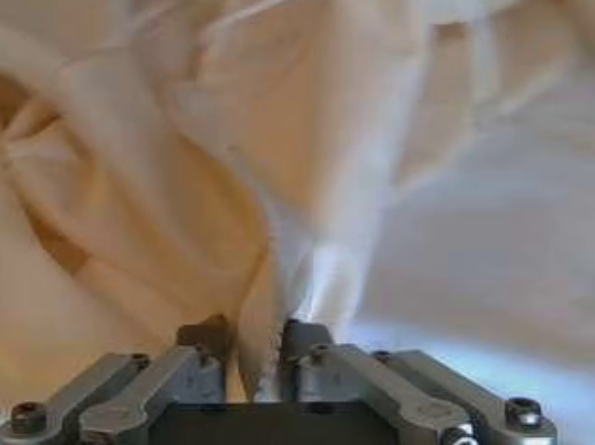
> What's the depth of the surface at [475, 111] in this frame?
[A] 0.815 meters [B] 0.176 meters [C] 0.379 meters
C
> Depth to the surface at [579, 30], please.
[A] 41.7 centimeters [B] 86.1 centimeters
A
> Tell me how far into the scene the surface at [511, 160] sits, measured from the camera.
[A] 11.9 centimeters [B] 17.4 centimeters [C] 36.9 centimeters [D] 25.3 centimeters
C
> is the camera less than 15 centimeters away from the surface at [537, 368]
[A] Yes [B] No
B
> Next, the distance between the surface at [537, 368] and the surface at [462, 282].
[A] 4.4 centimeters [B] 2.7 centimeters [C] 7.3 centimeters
A
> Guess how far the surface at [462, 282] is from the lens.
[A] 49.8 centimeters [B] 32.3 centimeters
B
